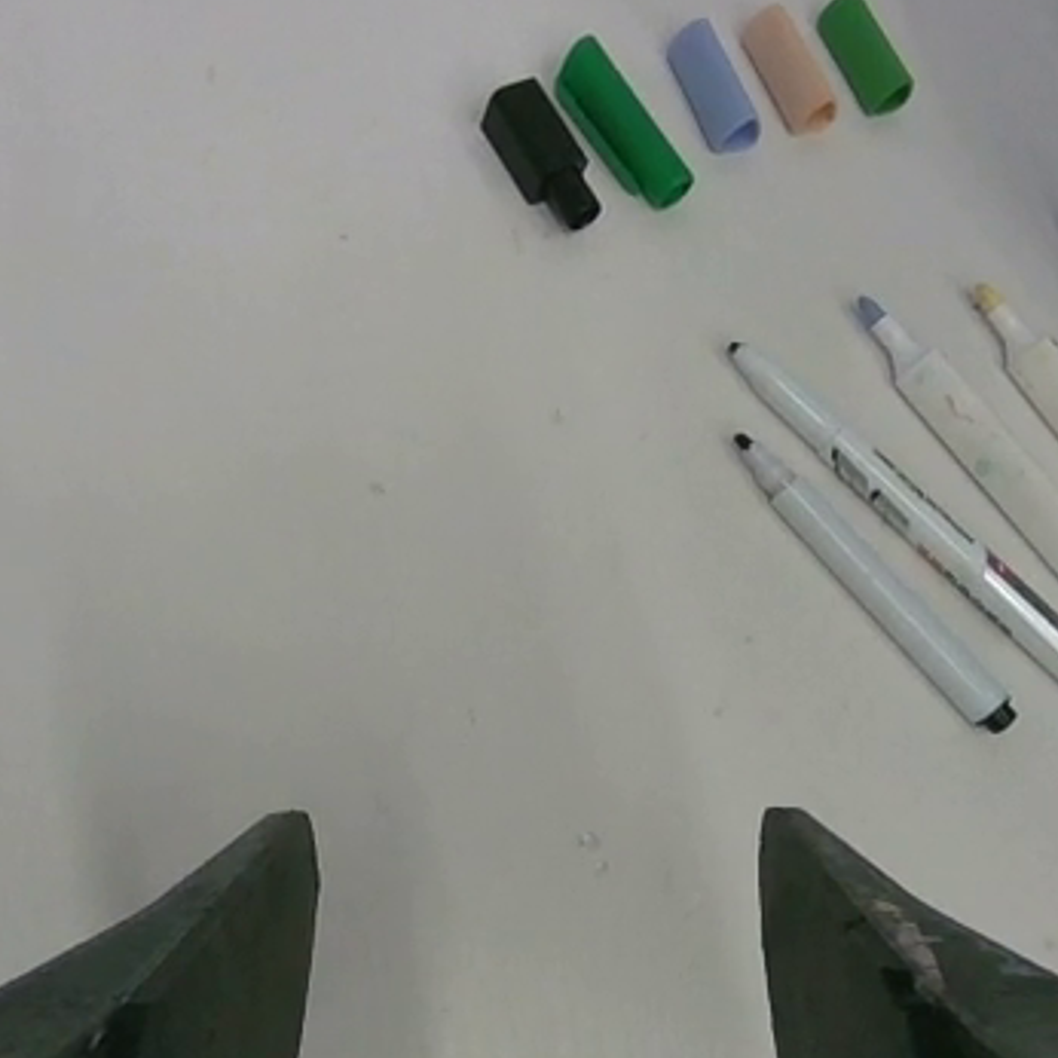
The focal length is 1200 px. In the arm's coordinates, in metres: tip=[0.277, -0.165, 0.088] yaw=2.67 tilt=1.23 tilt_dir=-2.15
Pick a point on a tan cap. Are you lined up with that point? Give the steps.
Tan cap: at (790, 71)
Going straight down, the gripper lands at: (424, 919)
Offset right in the picture: about 0.083 m
Offset up in the picture: about 0.206 m
Picture right, in the arm's axes = (cos(yaw), sin(yaw)) = (cos(2.67), sin(2.67)) = (-0.891, 0.454)
Picture up, in the arm's axes = (-sin(yaw), cos(yaw)) = (-0.454, -0.891)
Move = offset right * picture right + offset up * picture up = 0.083 * (-0.891, 0.454) + 0.206 * (-0.454, -0.891) = (-0.167, -0.146) m
New position = tip + move = (0.277, -0.165) + (-0.167, -0.146) = (0.110, -0.311) m
Distance to move = sqrt((-0.167)^2 + (-0.146)^2) = 0.222 m
Lined up (within 0.02 m)? 0.222 >= 0.02, so no
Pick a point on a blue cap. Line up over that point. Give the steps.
Blue cap: at (729, 120)
Going straight down, the gripper lands at: (424, 919)
Offset right in the picture: about 0.066 m
Offset up in the picture: about 0.187 m
Picture right, in the arm's axes = (cos(yaw), sin(yaw)) = (cos(2.67), sin(2.67)) = (-0.891, 0.454)
Picture up, in the arm's axes = (-sin(yaw), cos(yaw)) = (-0.454, -0.891)
Move = offset right * picture right + offset up * picture up = 0.066 * (-0.891, 0.454) + 0.187 * (-0.454, -0.891) = (-0.144, -0.137) m
New position = tip + move = (0.277, -0.165) + (-0.144, -0.137) = (0.133, -0.302) m
Distance to move = sqrt((-0.144)^2 + (-0.137)^2) = 0.199 m
Lined up before moving (within 0.02 m)? 0.199 >= 0.02, so no
